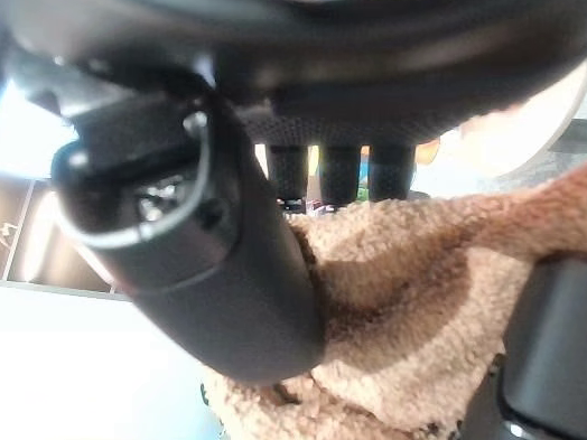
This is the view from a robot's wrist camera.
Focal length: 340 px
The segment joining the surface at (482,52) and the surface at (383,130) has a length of 1.0 inches.
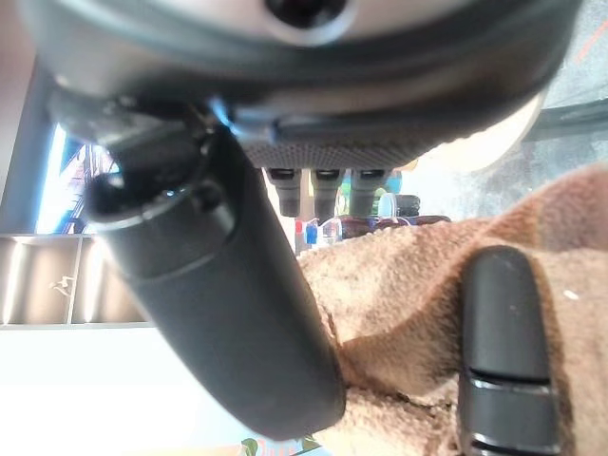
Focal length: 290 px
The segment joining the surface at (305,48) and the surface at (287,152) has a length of 1.3 inches.
